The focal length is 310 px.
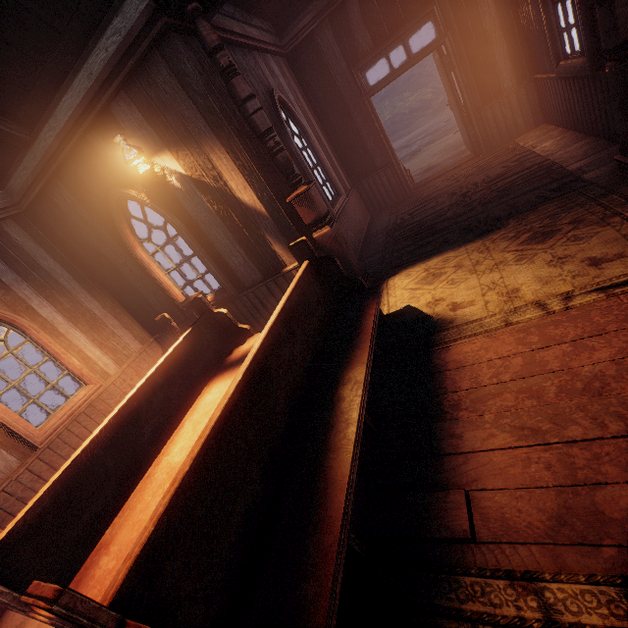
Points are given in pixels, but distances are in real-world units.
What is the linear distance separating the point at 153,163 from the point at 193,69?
4.26 ft

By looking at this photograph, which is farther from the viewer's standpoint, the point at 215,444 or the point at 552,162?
the point at 552,162

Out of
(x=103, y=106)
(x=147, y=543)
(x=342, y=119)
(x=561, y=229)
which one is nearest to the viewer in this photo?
(x=147, y=543)

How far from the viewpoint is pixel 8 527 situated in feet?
6.98

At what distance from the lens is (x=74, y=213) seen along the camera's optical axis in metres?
5.06

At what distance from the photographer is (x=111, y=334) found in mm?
5746

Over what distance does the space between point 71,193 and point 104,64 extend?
82.8 inches

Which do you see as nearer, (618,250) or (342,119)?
(618,250)

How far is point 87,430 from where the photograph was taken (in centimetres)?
494

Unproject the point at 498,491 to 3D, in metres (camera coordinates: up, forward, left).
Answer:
(-0.97, 1.71, -1.01)

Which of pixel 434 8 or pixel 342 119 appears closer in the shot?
pixel 434 8

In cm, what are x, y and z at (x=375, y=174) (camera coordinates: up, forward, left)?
(325, 730, -143)

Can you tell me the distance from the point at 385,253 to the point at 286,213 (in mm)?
1938

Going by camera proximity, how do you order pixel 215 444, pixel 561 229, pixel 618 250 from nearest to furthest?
pixel 215 444 → pixel 618 250 → pixel 561 229

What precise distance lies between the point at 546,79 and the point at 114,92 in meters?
6.56

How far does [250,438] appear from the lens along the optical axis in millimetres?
1876

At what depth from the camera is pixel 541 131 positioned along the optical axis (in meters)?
5.81

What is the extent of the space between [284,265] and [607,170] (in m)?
4.05

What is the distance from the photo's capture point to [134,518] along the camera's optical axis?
245cm

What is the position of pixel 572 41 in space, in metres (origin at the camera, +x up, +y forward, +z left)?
(3.63, 4.19, -3.45)

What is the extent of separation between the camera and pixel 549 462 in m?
1.69

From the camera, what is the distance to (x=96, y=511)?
2.52 meters

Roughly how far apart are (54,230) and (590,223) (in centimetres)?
748
